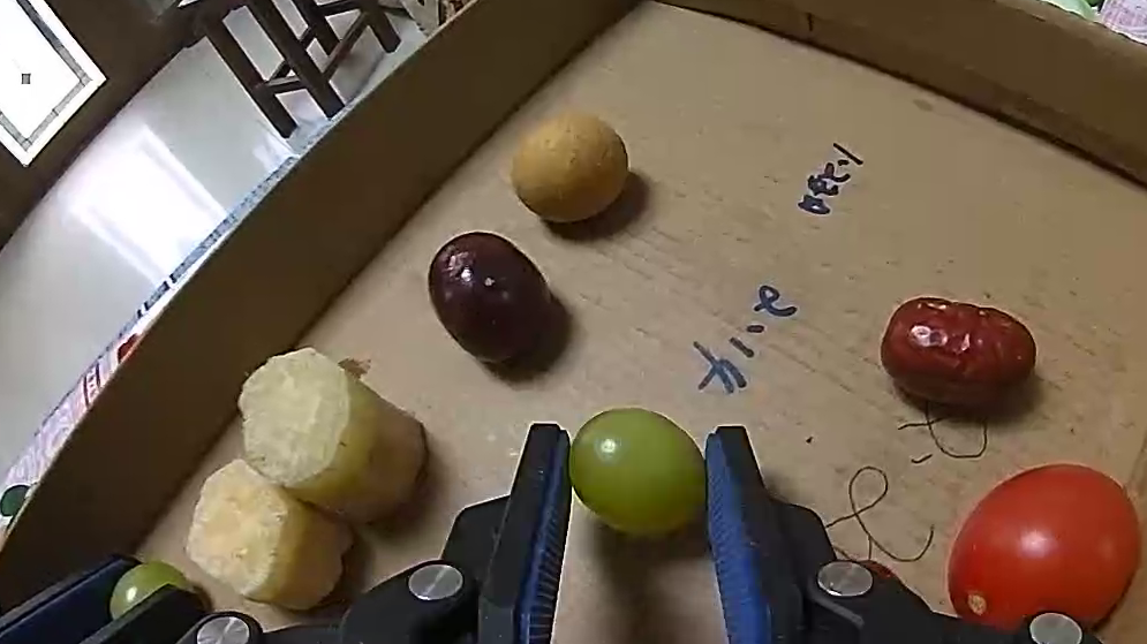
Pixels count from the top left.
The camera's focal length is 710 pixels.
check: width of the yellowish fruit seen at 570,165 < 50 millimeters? Yes.
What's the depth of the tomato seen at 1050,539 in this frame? 89 millimeters.
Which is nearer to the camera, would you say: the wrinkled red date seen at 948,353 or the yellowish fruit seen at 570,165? The wrinkled red date.
